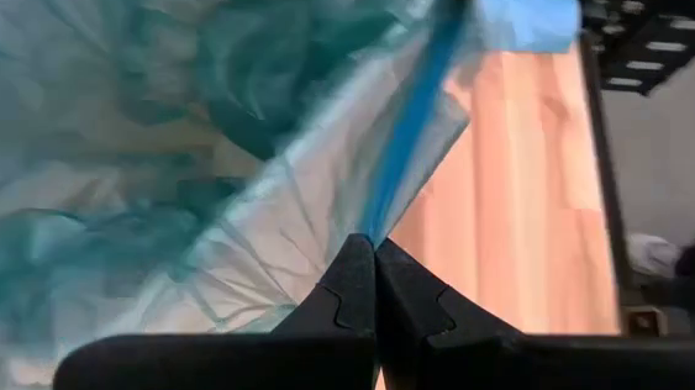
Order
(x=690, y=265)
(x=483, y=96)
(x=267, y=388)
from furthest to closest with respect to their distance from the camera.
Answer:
(x=690, y=265)
(x=483, y=96)
(x=267, y=388)

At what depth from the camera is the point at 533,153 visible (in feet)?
1.489

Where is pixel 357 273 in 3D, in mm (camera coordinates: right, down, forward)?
(2, 16, 81)

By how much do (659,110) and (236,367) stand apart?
69.28 inches

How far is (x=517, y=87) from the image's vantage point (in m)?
0.484

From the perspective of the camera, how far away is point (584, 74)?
493mm

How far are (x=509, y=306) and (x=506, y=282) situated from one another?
24 millimetres

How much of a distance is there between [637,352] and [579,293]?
1.405ft

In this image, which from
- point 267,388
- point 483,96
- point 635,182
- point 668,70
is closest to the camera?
point 267,388

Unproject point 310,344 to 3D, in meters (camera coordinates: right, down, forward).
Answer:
(-0.003, 0.013, 0.035)

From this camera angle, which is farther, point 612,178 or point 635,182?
point 635,182

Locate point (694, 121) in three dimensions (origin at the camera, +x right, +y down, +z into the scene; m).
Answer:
(1.182, -0.251, 1.374)

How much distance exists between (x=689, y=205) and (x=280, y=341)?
5.363 feet

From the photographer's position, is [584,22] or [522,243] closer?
[522,243]

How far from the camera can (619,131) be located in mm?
1349

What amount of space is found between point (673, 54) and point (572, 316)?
470 mm

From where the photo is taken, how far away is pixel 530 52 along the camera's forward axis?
1.646ft

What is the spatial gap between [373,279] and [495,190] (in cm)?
39.1

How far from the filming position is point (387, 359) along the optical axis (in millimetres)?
86

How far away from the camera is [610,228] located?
427mm

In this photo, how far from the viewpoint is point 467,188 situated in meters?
0.438

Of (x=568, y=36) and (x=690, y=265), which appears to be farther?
(x=690, y=265)

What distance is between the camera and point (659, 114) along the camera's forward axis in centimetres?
138.0
